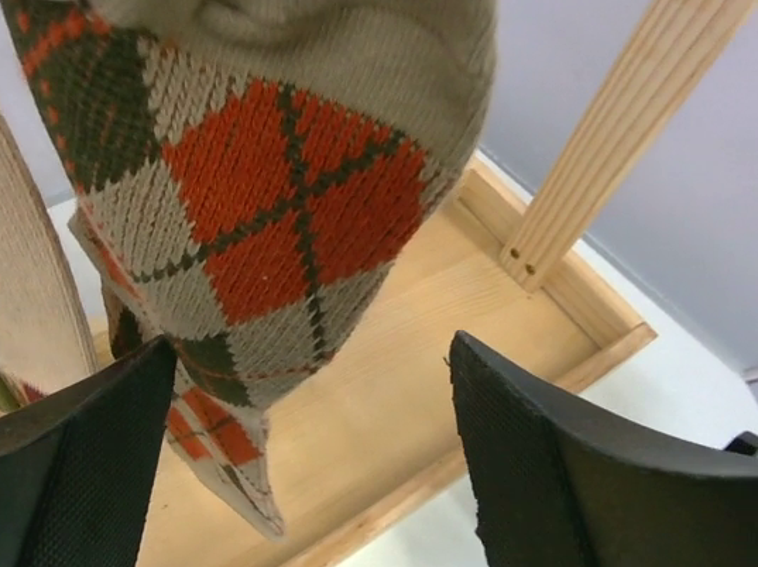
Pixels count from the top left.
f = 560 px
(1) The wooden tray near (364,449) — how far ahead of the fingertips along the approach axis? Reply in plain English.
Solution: Approximately 0.089 meters.
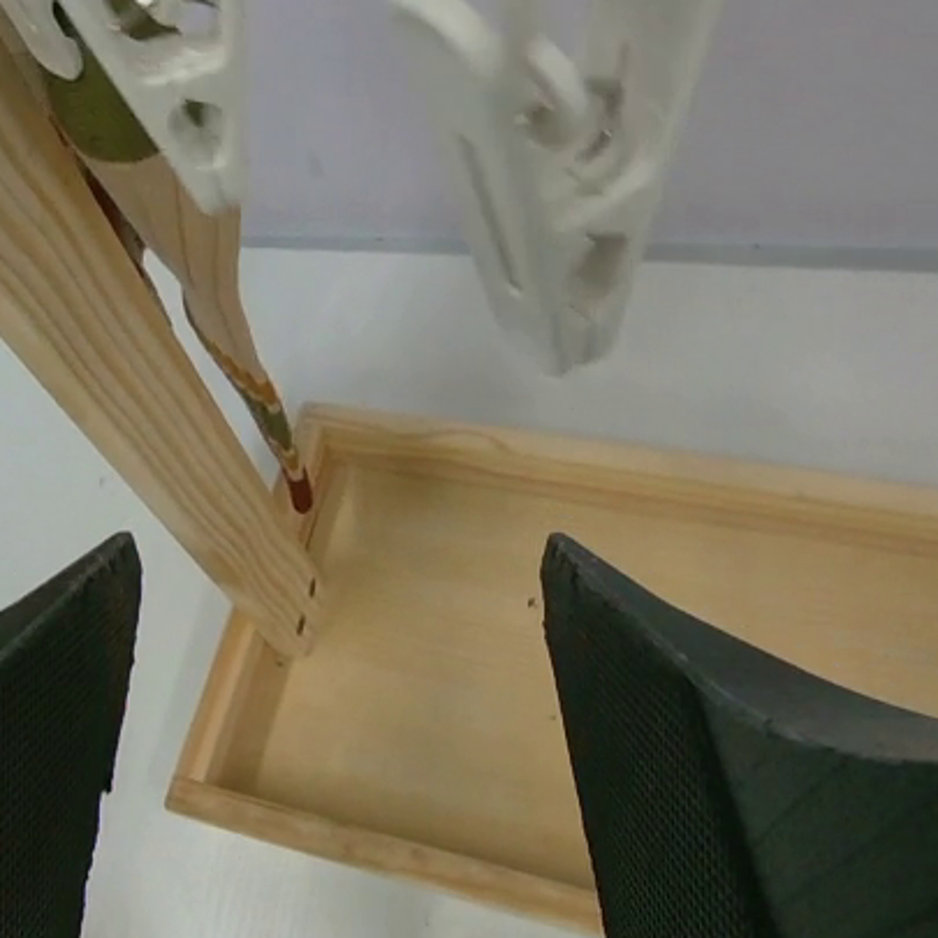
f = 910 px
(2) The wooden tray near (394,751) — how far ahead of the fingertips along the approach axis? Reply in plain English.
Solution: Approximately 0.099 meters.
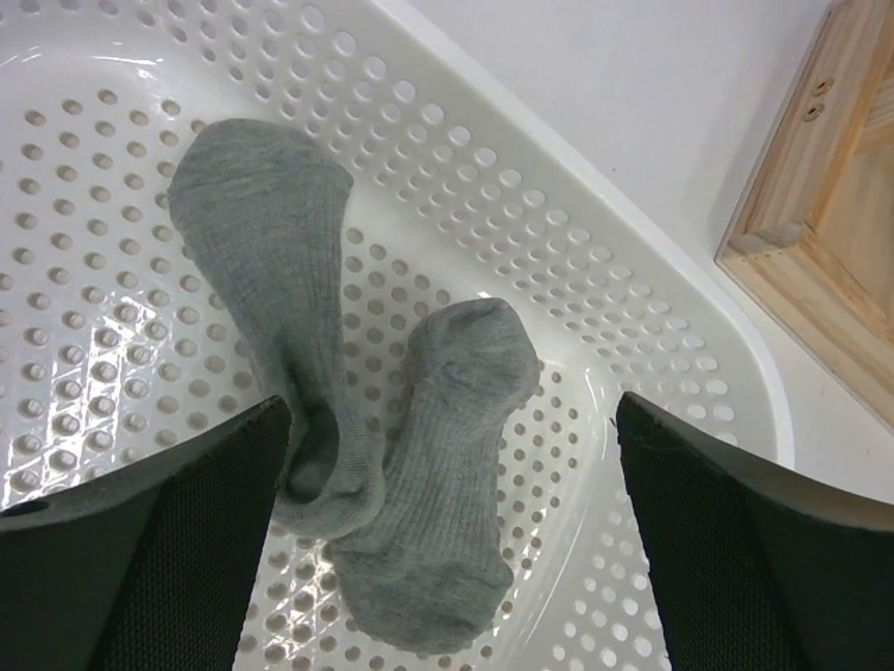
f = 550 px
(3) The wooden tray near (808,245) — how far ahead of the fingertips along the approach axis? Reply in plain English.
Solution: Approximately 0.139 meters.
